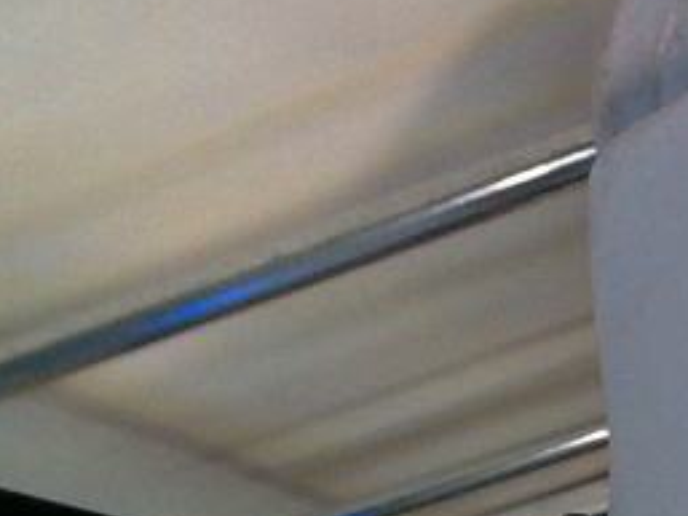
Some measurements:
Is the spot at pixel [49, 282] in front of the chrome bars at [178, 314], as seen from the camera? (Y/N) N
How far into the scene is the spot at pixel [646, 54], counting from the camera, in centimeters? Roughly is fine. 12
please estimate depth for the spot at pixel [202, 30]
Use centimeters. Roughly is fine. 20
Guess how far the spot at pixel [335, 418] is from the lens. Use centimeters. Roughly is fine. 39
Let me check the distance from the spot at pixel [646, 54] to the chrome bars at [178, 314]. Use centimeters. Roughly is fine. 10
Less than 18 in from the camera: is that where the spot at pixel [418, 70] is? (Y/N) Y
